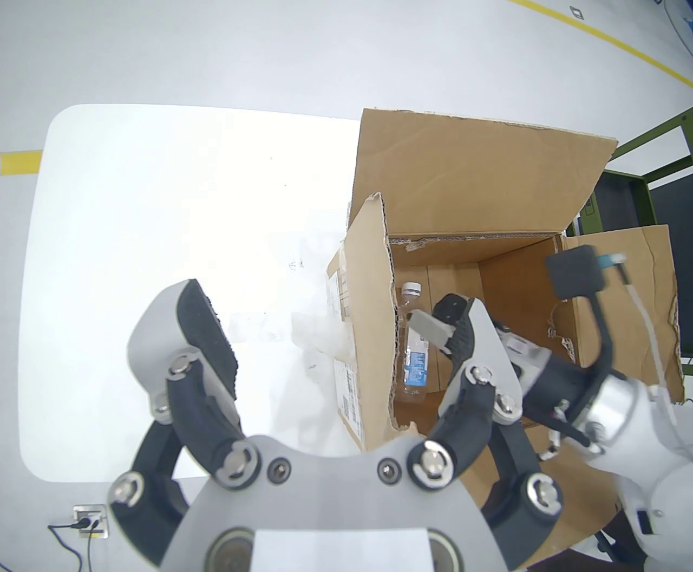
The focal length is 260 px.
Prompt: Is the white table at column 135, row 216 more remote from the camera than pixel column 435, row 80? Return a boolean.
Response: false

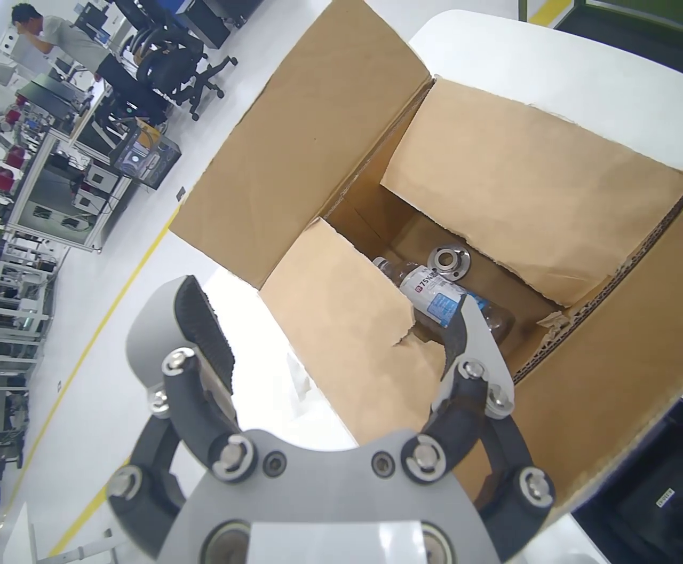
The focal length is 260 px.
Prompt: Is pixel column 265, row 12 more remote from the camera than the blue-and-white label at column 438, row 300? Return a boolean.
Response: true

